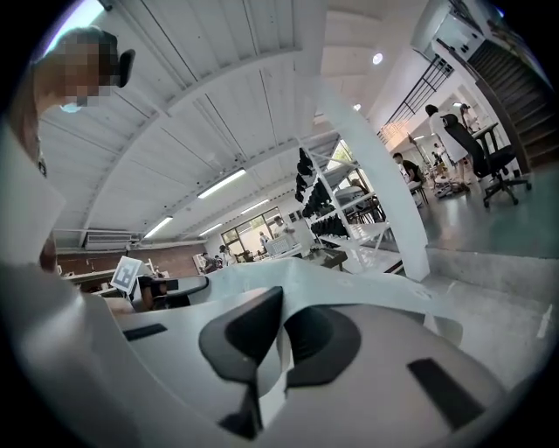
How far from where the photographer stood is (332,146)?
1.721m

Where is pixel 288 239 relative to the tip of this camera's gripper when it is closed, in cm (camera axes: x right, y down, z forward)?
(9.7, 25.0, 203.4)

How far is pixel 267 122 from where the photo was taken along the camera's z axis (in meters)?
2.050

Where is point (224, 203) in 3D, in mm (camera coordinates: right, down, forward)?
(-2022, -592, 4277)

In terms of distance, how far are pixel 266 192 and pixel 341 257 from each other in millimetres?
3894

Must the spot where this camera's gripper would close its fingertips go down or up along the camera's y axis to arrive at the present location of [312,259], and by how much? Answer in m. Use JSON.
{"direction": "down", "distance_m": 0.373}

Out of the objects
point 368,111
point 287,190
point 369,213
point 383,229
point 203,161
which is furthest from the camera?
point 368,111

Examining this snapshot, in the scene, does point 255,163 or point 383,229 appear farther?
point 255,163

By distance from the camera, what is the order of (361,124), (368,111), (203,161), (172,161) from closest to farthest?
(361,124)
(172,161)
(203,161)
(368,111)

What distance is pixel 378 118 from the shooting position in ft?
17.303

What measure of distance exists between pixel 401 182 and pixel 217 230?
520.5 cm

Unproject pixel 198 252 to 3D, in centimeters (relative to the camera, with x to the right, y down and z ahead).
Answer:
(-362.4, 135.9, 503.4)

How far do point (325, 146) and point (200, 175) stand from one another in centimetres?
254.3

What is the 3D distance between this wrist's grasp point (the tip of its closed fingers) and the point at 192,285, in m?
0.171

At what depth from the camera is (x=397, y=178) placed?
0.977m

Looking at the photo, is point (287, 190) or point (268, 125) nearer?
point (268, 125)

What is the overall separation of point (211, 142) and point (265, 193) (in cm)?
279.1

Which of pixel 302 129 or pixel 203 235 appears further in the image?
pixel 203 235

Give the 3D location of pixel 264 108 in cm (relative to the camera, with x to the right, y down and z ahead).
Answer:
(-30.2, -177.9, 172.7)

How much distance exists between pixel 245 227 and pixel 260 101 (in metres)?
3.762

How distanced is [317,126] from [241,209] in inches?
182.74

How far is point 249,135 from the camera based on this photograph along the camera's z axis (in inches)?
84.32

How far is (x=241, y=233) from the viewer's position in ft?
14.991

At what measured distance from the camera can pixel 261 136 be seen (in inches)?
91.90

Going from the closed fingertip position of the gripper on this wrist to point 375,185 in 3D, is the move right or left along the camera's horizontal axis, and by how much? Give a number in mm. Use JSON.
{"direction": "right", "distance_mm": 920}

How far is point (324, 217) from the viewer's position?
1.834 metres

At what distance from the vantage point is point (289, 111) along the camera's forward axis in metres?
1.964
